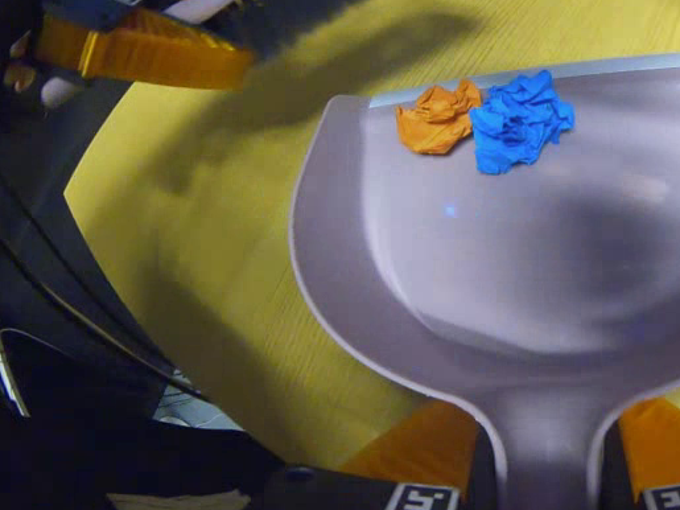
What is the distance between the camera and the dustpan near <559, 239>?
0.15 m.

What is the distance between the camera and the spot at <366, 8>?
0.30 m.

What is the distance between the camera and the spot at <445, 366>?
0.14 m.

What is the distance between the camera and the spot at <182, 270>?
0.30 m.

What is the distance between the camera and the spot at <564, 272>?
0.14 m.

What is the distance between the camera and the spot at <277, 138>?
0.28 m.

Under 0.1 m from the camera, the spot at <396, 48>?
No.

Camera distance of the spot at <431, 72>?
0.23 m.

